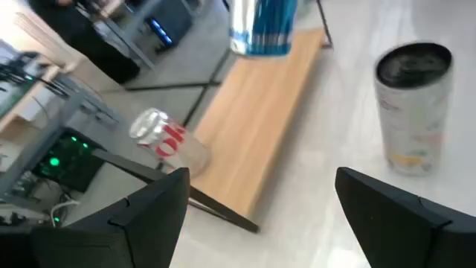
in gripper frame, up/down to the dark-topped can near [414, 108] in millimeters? 7 mm up
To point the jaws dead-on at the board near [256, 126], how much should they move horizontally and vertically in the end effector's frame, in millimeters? 17 mm right, then 70 mm down
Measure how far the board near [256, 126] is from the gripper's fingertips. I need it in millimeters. 305 mm
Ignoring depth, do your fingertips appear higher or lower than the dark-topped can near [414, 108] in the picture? Lower
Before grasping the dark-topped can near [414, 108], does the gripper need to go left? No
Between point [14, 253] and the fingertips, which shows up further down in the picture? Point [14, 253]
